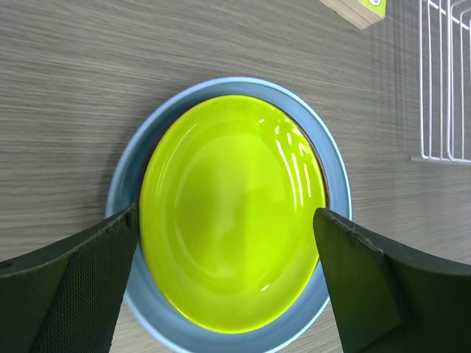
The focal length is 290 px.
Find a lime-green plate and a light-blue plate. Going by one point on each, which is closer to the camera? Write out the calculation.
Lime-green plate: at (232, 191), depth ≈ 19.9 cm
Light-blue plate: at (154, 312), depth ≈ 17.0 cm
Depths: 17.0 < 19.9
Closer to the camera: light-blue plate
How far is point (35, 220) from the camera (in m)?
0.16
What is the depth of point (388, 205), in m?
0.33
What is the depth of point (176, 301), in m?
0.16
